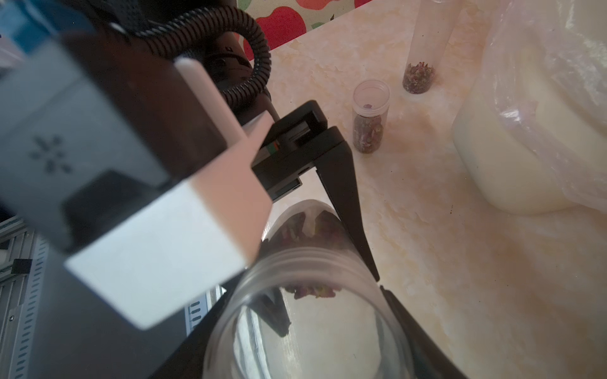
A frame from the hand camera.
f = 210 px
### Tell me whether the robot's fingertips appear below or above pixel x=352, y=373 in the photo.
In the photo, the robot's fingertips are above pixel x=352, y=373.

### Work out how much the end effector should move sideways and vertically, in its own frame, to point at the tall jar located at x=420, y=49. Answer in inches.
It's 7.5 in right and 4.5 in up.

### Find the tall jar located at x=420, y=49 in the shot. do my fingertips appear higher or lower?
In the shot, the fingertips appear lower than the tall jar located at x=420, y=49.

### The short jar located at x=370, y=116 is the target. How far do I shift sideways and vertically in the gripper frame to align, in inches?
Shift 3.7 in right and 1.2 in up.

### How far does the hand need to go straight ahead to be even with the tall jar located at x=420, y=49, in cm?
34.9 cm in the pointing direction.

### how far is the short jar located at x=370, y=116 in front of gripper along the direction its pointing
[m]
0.257 m from the fingertips.

